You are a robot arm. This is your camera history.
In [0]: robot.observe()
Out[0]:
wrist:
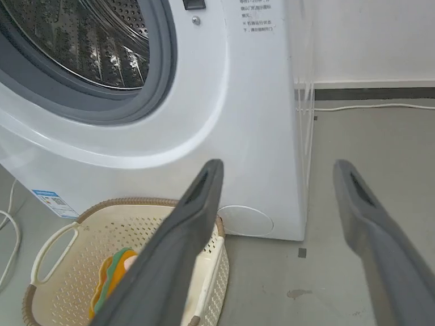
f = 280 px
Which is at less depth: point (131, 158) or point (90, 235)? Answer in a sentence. Comparing how far point (131, 158) and point (90, 235) are from the camera, the nearer is point (131, 158).
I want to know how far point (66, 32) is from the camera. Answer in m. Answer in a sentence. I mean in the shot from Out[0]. Point (66, 32) is at a depth of 0.48 meters.
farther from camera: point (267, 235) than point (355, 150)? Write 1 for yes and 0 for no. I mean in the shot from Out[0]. 0
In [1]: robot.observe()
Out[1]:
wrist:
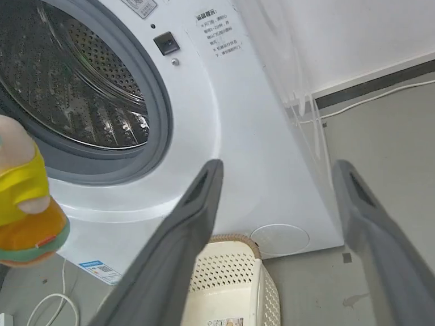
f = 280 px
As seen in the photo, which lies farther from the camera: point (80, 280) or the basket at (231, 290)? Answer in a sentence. Of the pair point (80, 280) and the basket at (231, 290), the one farther out is point (80, 280).
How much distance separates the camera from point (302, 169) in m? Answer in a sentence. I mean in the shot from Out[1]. Looking through the camera, point (302, 169) is about 0.39 meters away.
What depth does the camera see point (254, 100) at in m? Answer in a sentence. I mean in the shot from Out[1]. Point (254, 100) lies at roughly 0.33 meters from the camera.
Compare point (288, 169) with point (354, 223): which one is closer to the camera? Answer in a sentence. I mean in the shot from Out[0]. The nearer to the camera, of point (288, 169) and point (354, 223), is point (354, 223).
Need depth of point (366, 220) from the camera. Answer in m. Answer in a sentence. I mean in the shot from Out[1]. The z-distance from the camera to point (366, 220) is 0.07 meters.
